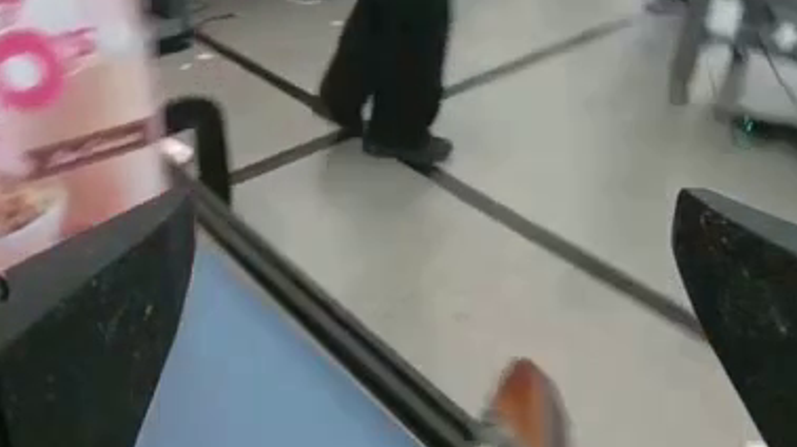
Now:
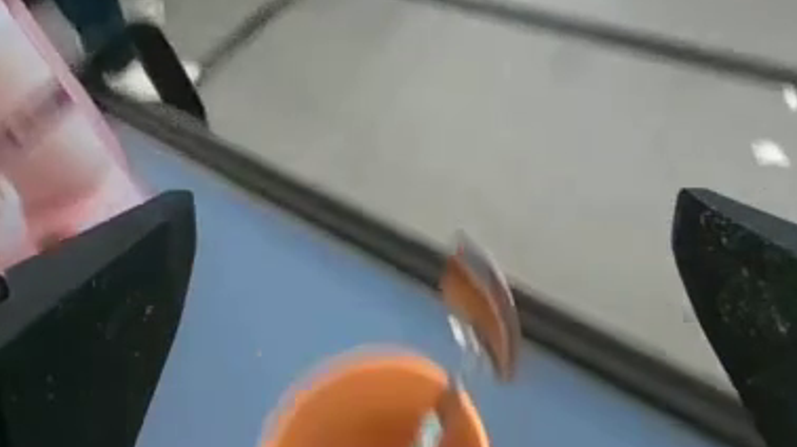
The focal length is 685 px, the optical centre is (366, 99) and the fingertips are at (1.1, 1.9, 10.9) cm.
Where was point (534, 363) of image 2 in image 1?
out of view
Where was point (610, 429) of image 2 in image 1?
out of view
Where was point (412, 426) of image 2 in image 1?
out of view
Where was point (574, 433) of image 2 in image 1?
out of view
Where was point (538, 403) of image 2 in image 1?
out of view
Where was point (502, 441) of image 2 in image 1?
out of view
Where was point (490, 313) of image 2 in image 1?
[534, 428]
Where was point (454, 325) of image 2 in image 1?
out of view
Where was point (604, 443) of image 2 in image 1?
out of view
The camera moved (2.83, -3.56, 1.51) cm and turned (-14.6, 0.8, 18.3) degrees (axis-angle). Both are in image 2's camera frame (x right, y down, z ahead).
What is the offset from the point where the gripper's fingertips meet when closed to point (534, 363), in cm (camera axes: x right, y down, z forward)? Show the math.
In image 1: out of view, so can't triangulate
Depth by eye ≈ 33.1 cm
Right of the camera ≈ 8.2 cm
Down from the camera ≈ 12.9 cm
Offset = (right, down, depth) - fingertips = (8.2, 12.9, 33.1) - (1.1, 1.9, 10.9) = (7.1, 11.0, 22.2) cm
Is that point where the fingertips would close? no
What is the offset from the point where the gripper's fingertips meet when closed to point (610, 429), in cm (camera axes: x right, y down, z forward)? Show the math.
In image 1: out of view, so can't triangulate
Depth by eye ≈ 30.2 cm
Right of the camera ≈ 10.9 cm
Down from the camera ≈ 14.7 cm
Offset = (right, down, depth) - fingertips = (10.9, 14.7, 30.2) - (1.1, 1.9, 10.9) = (9.8, 12.8, 19.3) cm
Is that point where the fingertips would close? no
